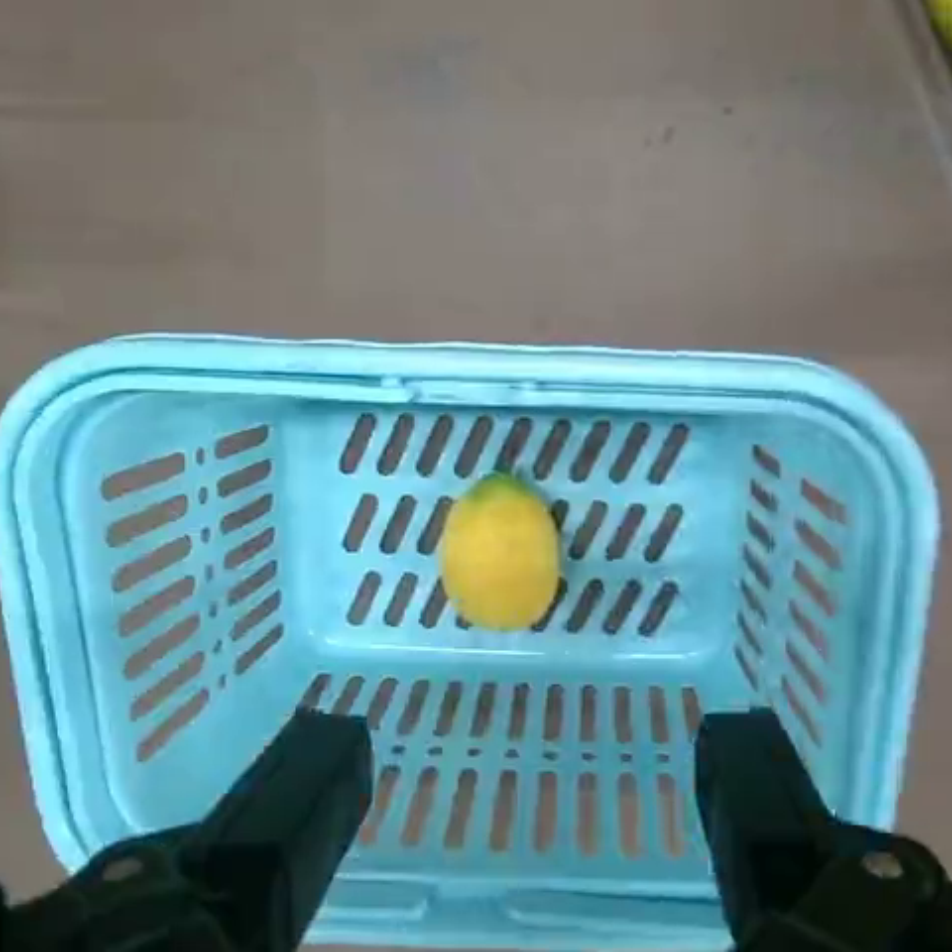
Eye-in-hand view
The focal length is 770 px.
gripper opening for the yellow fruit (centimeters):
6.7
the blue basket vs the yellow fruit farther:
yellow fruit
